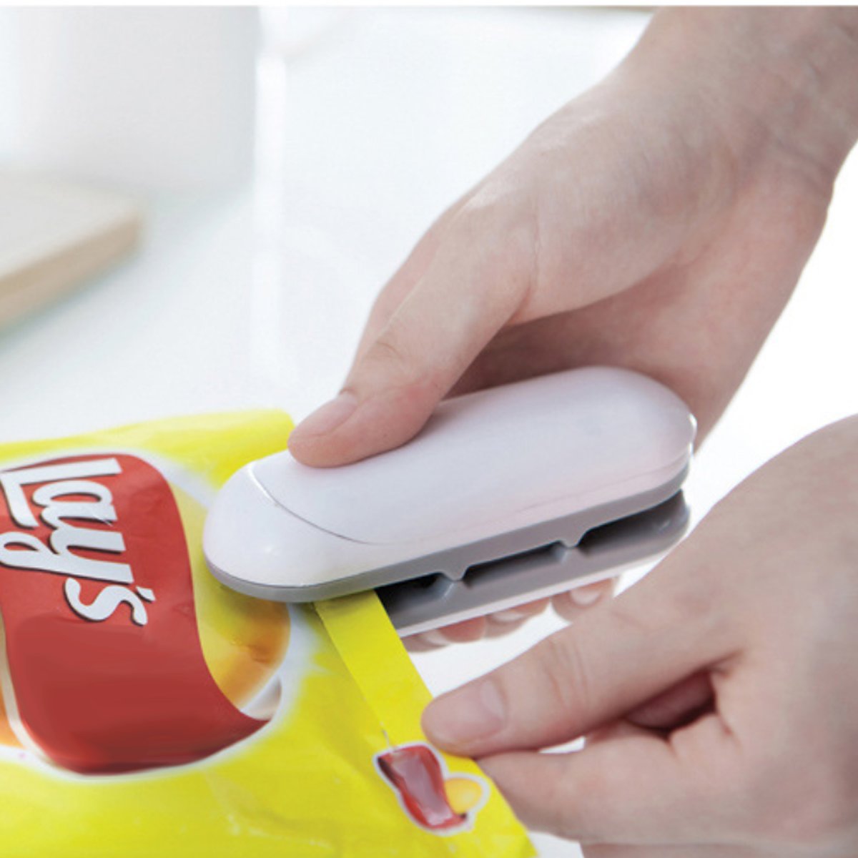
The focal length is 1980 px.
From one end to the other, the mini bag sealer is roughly 100 mm.
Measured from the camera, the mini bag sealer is 392 mm away.
